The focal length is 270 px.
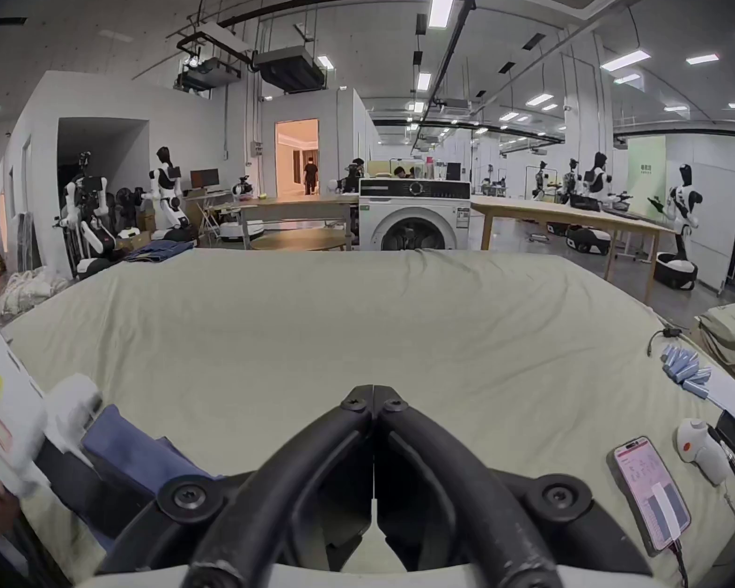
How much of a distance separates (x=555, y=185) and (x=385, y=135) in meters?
4.98

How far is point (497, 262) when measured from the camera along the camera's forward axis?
0.83 m

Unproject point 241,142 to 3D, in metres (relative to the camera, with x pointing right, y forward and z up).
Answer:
(-2.914, 4.992, 3.399)

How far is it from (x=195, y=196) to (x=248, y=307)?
5117mm

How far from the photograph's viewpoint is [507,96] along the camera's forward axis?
235.82 inches

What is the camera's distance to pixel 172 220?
3049 mm

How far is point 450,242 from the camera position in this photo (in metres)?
1.36

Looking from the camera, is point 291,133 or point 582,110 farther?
point 291,133

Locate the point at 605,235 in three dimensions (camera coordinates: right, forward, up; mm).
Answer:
(3610, 2905, 797)

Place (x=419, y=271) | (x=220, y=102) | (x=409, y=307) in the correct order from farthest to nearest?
(x=220, y=102) > (x=419, y=271) > (x=409, y=307)

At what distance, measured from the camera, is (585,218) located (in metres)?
1.15

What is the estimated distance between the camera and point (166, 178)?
276.8cm

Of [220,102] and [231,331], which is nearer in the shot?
[231,331]

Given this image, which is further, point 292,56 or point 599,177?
point 292,56

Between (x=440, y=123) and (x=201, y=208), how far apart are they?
6.58 meters

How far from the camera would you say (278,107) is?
17.140 ft

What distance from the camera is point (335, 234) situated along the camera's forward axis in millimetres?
1958

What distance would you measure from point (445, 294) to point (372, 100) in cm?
873.5

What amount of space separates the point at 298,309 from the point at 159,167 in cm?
402.6

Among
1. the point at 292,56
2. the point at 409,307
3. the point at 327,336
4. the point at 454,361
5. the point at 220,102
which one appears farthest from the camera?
the point at 220,102

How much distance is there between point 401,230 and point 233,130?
586.0 cm

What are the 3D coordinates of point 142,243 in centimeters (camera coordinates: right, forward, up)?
(-270.1, 240.8, 53.5)

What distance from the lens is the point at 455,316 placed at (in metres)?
0.52
